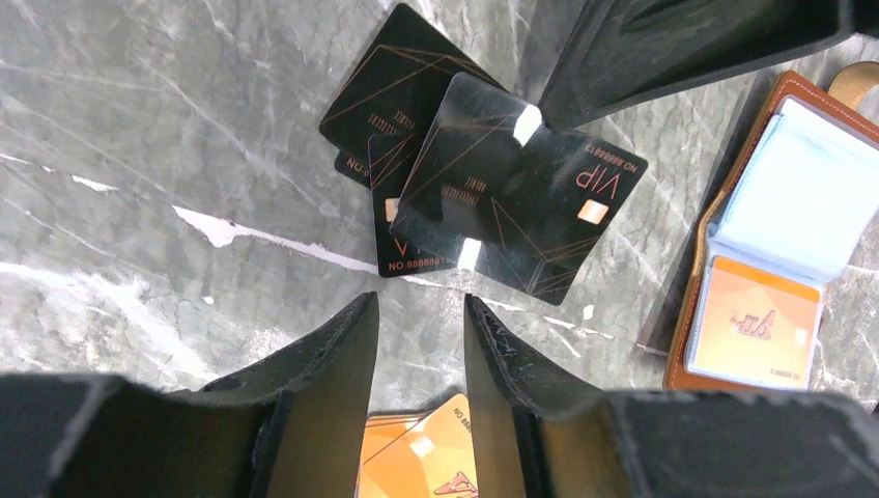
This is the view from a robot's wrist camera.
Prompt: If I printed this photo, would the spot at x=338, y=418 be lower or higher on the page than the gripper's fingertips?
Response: lower

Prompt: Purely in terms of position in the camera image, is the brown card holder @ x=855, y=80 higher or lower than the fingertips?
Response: higher

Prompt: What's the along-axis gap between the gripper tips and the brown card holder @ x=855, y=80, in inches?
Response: about 4.8 in

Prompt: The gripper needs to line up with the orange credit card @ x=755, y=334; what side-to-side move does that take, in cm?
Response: right 16.6 cm

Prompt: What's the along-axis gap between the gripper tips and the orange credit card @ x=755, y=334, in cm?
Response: about 3.0 cm

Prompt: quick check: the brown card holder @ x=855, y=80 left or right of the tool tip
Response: right

